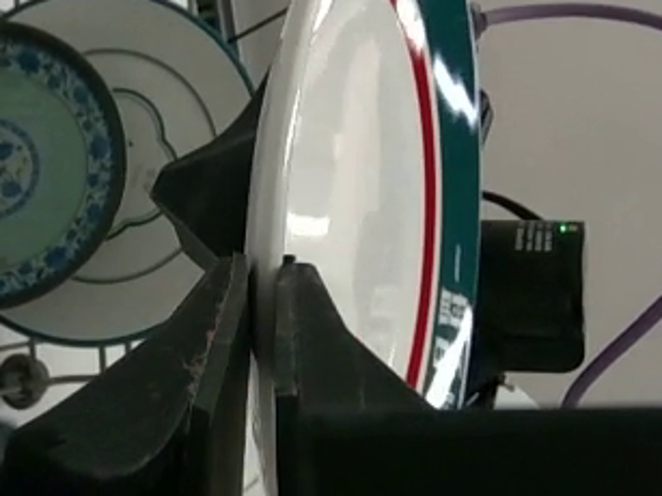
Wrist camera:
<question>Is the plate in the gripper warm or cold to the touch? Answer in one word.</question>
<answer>Unknown</answer>
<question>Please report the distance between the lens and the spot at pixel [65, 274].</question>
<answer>0.426 m</answer>
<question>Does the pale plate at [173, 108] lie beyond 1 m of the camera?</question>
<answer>No</answer>
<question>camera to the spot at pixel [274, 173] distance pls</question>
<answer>0.143 m</answer>
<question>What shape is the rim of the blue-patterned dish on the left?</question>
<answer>Its rim is round.</answer>
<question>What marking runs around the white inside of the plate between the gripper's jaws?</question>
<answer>A thin red stripe runs around it, inside a dark green band.</answer>
